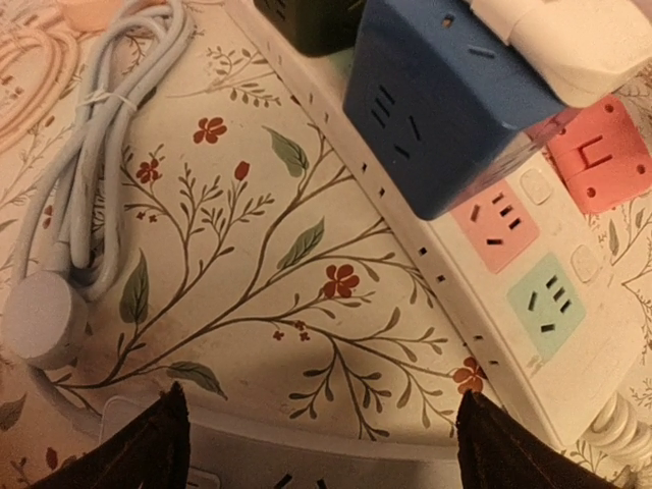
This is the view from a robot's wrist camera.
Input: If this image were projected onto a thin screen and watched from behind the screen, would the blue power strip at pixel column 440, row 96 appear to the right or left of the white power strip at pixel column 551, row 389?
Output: Right.
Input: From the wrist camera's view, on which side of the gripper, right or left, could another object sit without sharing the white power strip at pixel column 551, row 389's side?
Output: Left.
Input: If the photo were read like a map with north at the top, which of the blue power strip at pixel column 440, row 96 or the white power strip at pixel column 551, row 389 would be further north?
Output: The blue power strip.
